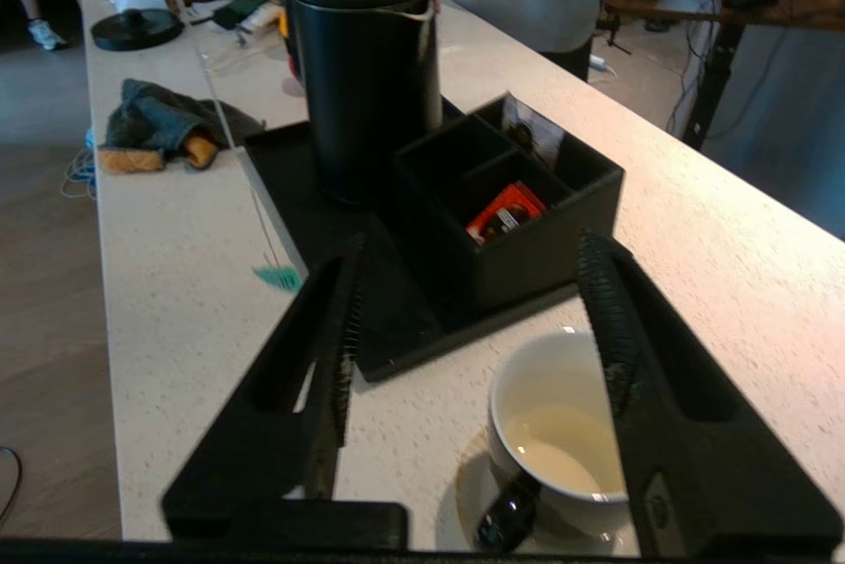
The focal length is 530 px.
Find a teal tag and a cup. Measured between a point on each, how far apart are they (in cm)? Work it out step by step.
Teal tag: pixel (277, 278), depth ≈ 45.3 cm
Cup: pixel (561, 433), depth ≈ 30.8 cm
Difference in the image plane ≈ 22.7 cm
Depth difference = 45.3 - 30.8 = 14.5 cm
Distance = √(difference in the image plane² + depth difference²) = √(22.7² + 14.5²) = 26.9 cm
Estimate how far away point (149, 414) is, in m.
0.360
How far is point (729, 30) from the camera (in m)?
1.186
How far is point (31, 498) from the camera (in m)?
1.174
